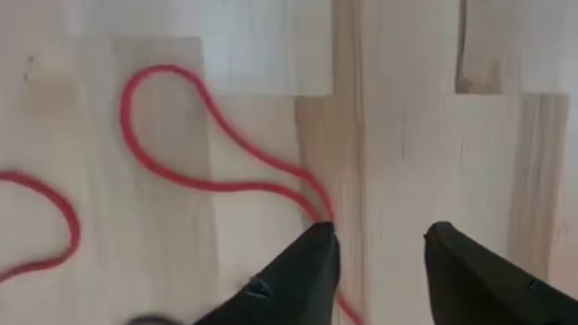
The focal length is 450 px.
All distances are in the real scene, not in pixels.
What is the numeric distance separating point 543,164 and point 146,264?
15.6 cm

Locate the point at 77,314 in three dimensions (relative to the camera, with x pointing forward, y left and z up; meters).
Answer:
(0.184, 0.081, -0.059)

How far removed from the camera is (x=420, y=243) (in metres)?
0.171

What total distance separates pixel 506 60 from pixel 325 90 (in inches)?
2.58

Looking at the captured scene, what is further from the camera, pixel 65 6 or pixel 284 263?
pixel 65 6

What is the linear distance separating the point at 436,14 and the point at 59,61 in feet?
0.423

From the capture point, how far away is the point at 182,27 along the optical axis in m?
0.157

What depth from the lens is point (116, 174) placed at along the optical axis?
170mm

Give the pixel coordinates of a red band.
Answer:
(224, 142)

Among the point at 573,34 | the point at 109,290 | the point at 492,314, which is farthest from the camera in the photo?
the point at 109,290

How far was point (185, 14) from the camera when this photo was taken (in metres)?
0.156

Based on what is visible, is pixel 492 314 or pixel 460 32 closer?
pixel 492 314

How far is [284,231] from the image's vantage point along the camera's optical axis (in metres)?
0.172

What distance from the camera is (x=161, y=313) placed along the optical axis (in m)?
0.182

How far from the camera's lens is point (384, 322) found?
18.0 centimetres

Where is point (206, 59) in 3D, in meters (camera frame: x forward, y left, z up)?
(0.159, 0.027, 0.035)

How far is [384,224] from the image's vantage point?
170 mm

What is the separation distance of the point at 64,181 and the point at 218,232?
0.057 meters
